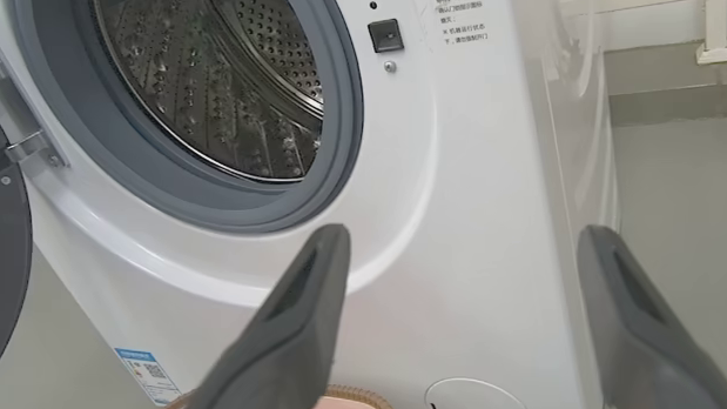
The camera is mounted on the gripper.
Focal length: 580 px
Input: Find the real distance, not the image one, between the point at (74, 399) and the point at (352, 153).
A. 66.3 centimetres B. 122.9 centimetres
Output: A.
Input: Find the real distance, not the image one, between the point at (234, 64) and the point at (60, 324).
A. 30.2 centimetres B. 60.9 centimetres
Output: B.
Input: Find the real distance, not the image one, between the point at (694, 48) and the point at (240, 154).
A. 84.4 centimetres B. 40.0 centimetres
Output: A.
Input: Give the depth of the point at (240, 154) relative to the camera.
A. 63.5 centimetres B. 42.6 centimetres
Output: A.
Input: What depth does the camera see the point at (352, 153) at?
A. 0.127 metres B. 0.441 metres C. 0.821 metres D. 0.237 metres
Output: B.
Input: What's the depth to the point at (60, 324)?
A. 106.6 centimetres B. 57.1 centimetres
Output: A.
